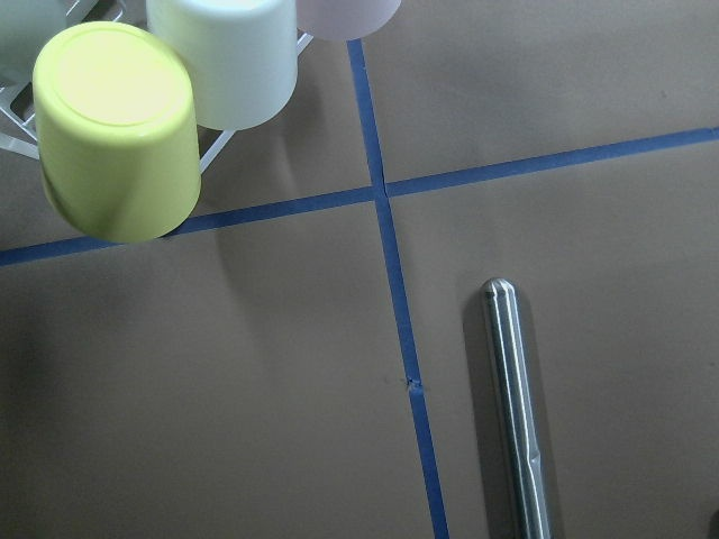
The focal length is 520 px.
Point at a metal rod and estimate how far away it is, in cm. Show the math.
Position in the image: (508, 350)
Opposite edges: (502, 411), (532, 406)
Span in the image = sqrt((532 - 502)^2 + (411 - 406)^2) = 30 px
Physical span ≈ 1.9 cm
Distance from the camera = focal length * physical span / span in the image = 520 * 1.9 / 30 = 32.9 cm
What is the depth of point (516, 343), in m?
0.339
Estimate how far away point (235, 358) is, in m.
0.351
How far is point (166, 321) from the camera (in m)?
0.349
